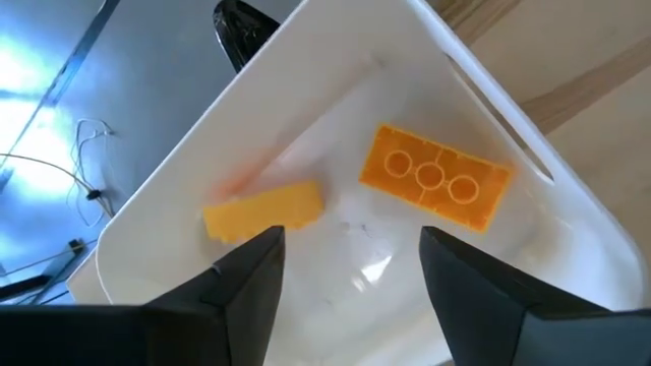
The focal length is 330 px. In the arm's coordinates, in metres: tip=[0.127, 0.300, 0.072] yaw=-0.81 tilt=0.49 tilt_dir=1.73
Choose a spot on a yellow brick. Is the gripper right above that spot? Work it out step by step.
Yellow brick: at (263, 211)
Going straight down, the gripper lands at: (405, 209)
Offset right in the image ~ -0.072 m
Offset up in the image ~ -0.002 m
Image right, in the arm's axes = (cos(yaw), sin(yaw)) = (cos(-0.81), sin(-0.81)) = (0.689, -0.724)
Image up, in the arm's axes = (-sin(yaw), cos(yaw)) = (0.724, 0.689)
Move = offset right * image right + offset up * image up = -0.072 * (0.689, -0.724) + (-0.002) * (0.724, 0.689) = (-0.051, 0.051) m
Target = tip + move = (0.127, 0.300) + (-0.051, 0.051) = (0.076, 0.351) m
Distance to move = sqrt((-0.051)**2 + 0.051**2) = 0.072 m
Lined up (within 0.02 m)? 0.072 >= 0.02, so no
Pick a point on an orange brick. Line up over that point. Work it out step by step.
Orange brick: at (435, 188)
Going straight down, the gripper lands at: (405, 209)
Offset right in the image ~ 0.019 m
Offset up in the image ~ 0.014 m
Image right, in the arm's axes = (cos(yaw), sin(yaw)) = (cos(-0.81), sin(-0.81)) = (0.689, -0.724)
Image up, in the arm's axes = (-sin(yaw), cos(yaw)) = (0.724, 0.689)
Move = offset right * image right + offset up * image up = 0.019 * (0.689, -0.724) + 0.014 * (0.724, 0.689) = (0.023, -0.004) m
Target = tip + move = (0.127, 0.300) + (0.023, -0.004) = (0.150, 0.296) m
Distance to move = sqrt(0.023**2 + (-0.004)**2) = 0.023 m
Lined up to begin with (within 0.02 m)? 0.023 >= 0.02, so no
